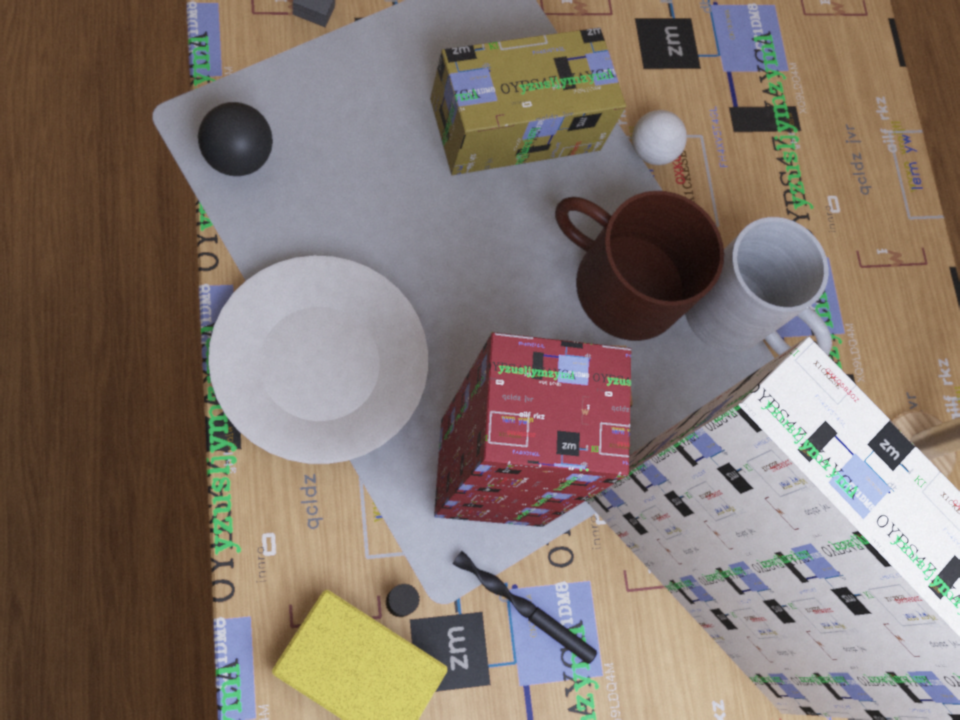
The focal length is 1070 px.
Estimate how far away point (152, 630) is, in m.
1.44
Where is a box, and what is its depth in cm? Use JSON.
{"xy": [534, 430], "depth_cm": 55.0}
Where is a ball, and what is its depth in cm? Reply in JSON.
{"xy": [235, 139], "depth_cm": 73.2}
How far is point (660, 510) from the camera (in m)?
0.65
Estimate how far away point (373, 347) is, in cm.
75.4
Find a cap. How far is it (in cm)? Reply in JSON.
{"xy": [402, 600], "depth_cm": 68.5}
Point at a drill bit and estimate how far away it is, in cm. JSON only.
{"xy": [530, 611], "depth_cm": 71.5}
